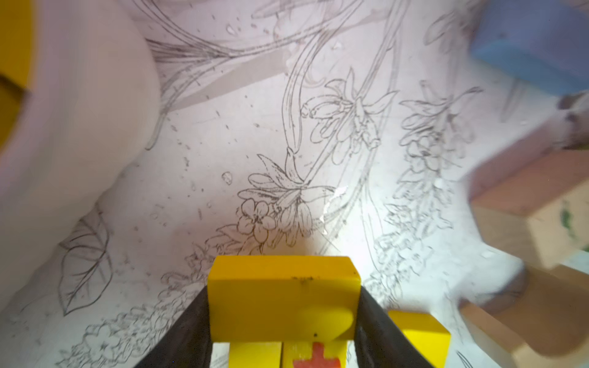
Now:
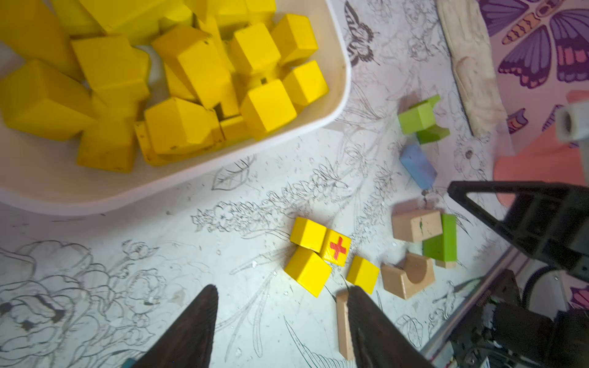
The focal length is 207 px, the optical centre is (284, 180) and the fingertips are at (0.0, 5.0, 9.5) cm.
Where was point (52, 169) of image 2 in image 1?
out of view
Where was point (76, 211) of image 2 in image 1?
out of view
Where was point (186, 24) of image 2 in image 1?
out of view
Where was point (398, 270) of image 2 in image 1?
[506, 331]
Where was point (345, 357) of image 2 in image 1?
out of view
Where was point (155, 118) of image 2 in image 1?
out of view
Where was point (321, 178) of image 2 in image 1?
[264, 202]
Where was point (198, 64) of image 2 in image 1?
out of view
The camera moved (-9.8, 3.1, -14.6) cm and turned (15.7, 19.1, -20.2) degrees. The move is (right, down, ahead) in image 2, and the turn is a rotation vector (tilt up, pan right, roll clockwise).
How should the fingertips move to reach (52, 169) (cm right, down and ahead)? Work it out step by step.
In image 1: out of view, so can't triangulate
Estimated depth ≈ 13.4 cm
Right of the camera = (x − centre x) × depth ÷ focal length = (52 − 284) × 13.4 ÷ 207 = -15.0 cm
Down from the camera = (y − centre y) × depth ÷ focal length = (169 − 180) × 13.4 ÷ 207 = -0.7 cm
Offset = (right, down, depth) − fingertips = (-15.0, -0.7, 13.4) − (0.0, 5.0, 9.5) = (-15.0, -5.7, 3.9) cm
Between the fingers? no
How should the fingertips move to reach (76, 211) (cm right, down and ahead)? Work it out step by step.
In image 1: out of view, so can't triangulate
Estimated depth ≈ 10.5 cm
Right of the camera = (x − centre x) × depth ÷ focal length = (76 − 284) × 10.5 ÷ 207 = -10.6 cm
Down from the camera = (y − centre y) × depth ÷ focal length = (211 − 180) × 10.5 ÷ 207 = 1.6 cm
Offset = (right, down, depth) − fingertips = (-10.6, 1.6, 10.5) − (0.0, 5.0, 9.5) = (-10.6, -3.4, 1.0) cm
Between the fingers? no
